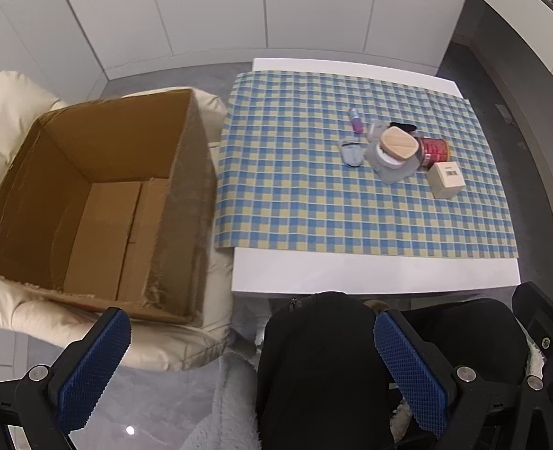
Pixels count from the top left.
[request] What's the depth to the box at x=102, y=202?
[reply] That's 51.3 centimetres.
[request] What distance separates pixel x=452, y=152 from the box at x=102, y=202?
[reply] My estimate is 73.3 centimetres.
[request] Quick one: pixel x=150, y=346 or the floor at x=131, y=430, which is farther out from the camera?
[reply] The floor at x=131, y=430, I'd say.
